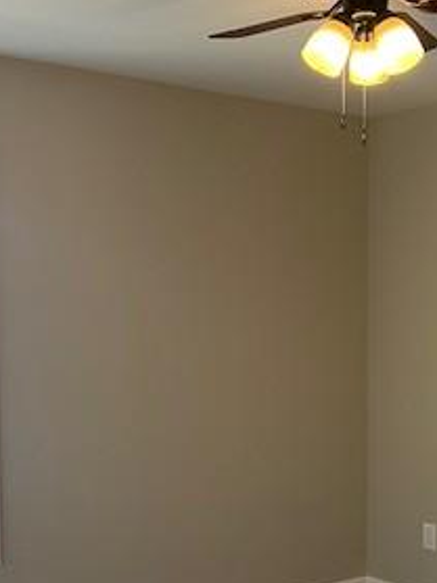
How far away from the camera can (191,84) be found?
4.26 metres

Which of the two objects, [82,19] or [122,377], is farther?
[122,377]

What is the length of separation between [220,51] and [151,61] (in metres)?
0.33

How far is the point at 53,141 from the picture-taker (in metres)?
3.98

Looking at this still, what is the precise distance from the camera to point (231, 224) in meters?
4.44

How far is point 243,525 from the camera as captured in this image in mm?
4450

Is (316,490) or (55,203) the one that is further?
(316,490)

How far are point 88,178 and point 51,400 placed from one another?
0.90m

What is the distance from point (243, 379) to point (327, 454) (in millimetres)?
641

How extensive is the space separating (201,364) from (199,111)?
109cm

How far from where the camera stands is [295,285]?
4.64 meters

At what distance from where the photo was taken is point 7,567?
150 inches

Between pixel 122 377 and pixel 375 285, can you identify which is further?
pixel 375 285

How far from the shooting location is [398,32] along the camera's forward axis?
7.92 feet

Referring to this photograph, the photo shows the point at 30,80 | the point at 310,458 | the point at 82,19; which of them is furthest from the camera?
the point at 310,458

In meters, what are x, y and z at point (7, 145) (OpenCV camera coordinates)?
(-0.79, -0.54, 3.87)

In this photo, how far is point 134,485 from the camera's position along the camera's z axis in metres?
4.14

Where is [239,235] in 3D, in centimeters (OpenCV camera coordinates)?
(10, -25, 446)

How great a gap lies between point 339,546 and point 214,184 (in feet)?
6.21

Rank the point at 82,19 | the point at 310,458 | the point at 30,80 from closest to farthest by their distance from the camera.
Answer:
the point at 82,19
the point at 30,80
the point at 310,458

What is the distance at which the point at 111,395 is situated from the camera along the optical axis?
410 cm

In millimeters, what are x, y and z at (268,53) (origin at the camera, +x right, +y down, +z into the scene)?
(189, -863, 3677)

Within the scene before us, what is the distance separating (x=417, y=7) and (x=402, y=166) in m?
2.32
